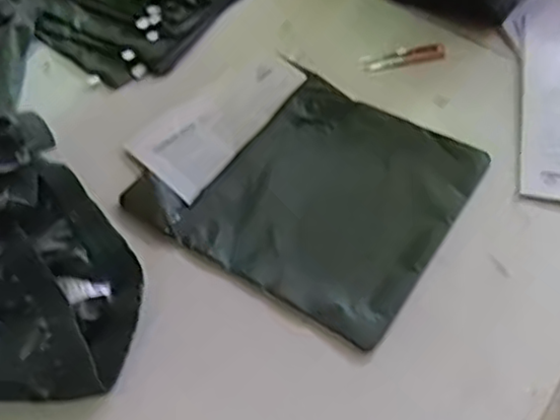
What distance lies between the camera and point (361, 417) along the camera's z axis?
1.934ft

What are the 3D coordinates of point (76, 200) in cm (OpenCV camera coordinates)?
(-19.8, -0.9, 69.2)

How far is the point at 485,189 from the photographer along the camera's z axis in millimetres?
715

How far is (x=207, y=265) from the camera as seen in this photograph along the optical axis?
64.3 cm

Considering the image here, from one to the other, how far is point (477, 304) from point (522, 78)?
0.310 meters

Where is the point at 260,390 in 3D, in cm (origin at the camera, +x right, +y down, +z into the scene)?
(-1.7, 15.4, 59.9)

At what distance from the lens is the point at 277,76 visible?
31.54 inches

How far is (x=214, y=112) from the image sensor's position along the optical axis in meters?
0.770

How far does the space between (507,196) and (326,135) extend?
201 mm

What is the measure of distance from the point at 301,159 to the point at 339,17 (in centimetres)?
23.0

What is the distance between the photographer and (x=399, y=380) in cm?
59.6

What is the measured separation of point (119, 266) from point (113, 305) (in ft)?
0.122

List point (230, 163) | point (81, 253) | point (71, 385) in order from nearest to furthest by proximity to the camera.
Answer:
point (71, 385) < point (81, 253) < point (230, 163)

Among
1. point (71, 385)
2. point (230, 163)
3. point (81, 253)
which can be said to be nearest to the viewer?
point (71, 385)

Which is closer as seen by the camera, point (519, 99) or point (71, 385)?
point (71, 385)

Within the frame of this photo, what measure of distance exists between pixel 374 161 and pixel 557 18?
33.6 centimetres

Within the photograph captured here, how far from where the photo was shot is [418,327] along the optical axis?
2.025 ft

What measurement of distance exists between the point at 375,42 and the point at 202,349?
1.462ft

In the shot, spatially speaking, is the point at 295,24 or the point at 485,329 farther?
the point at 295,24

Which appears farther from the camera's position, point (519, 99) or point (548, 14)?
point (548, 14)

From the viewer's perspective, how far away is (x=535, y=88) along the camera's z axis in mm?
789

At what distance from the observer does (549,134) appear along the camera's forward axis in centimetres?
75.6

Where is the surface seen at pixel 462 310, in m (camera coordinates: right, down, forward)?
(0.165, 0.092, 0.627)
